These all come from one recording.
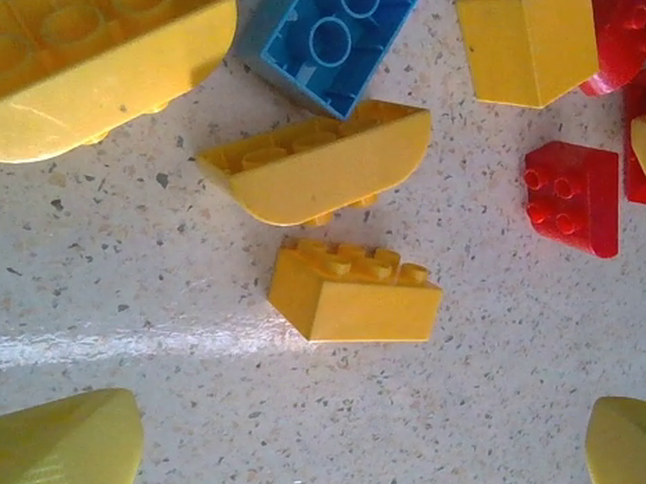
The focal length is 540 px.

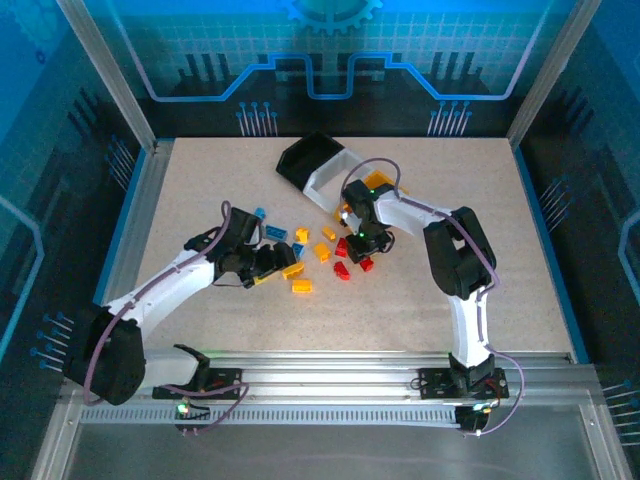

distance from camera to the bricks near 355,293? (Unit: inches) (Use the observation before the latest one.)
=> 6.4
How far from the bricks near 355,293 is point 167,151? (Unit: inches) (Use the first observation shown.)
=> 2.7
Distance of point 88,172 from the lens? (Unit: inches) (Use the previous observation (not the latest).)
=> 5.8
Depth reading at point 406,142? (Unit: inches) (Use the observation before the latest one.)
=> 6.1
